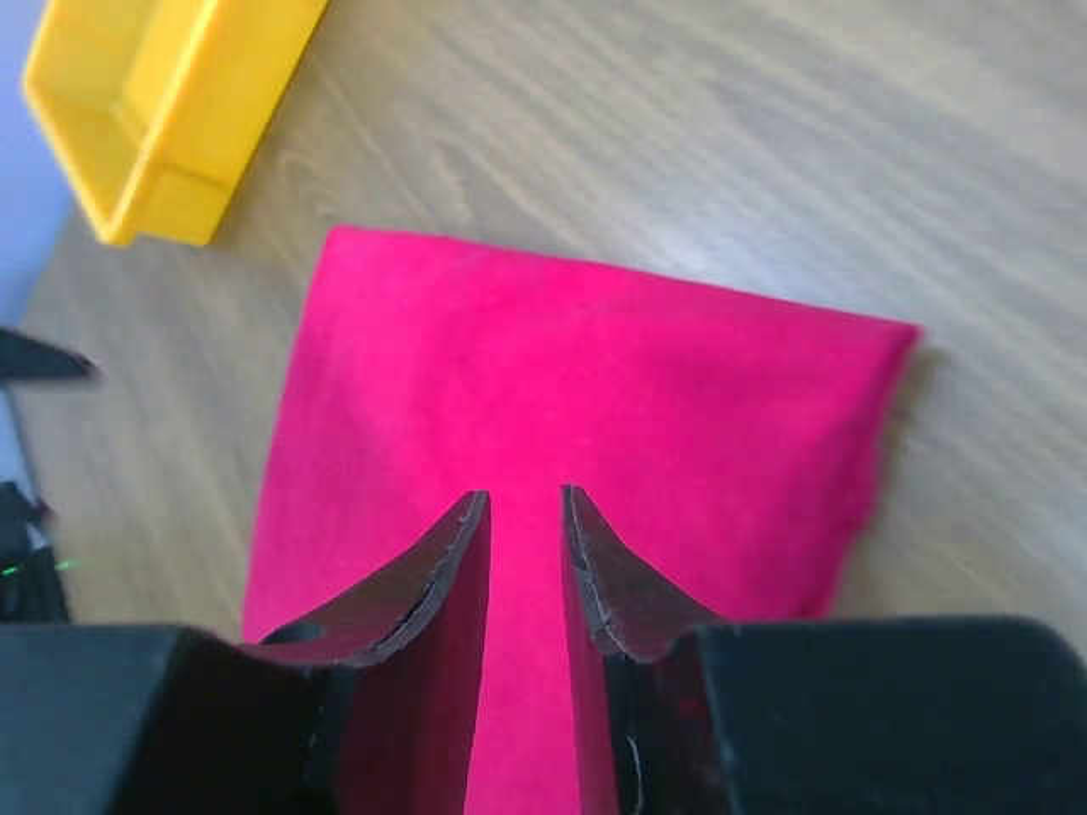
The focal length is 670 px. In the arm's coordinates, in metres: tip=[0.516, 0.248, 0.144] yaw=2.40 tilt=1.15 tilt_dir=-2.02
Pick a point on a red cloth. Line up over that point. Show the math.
Red cloth: at (715, 415)
Going straight down, the gripper lands at: (687, 511)
Offset right in the image ≈ 0.012 m
Offset up in the image ≈ 0.031 m
Image right, in the arm's axes = (cos(yaw), sin(yaw)) = (cos(2.40), sin(2.40)) = (-0.737, 0.675)
Image up, in the arm's axes = (-sin(yaw), cos(yaw)) = (-0.675, -0.737)
Move = offset right × image right + offset up × image up = 0.012 × (-0.737, 0.675) + 0.031 × (-0.675, -0.737) = (-0.030, -0.015) m
New position = tip + move = (0.516, 0.248) + (-0.030, -0.015) = (0.486, 0.233) m
Distance to move = √((-0.030)² + (-0.015)²) = 0.034 m
Already lined up (within 0.02 m)? 0.034 ≥ 0.02, so no
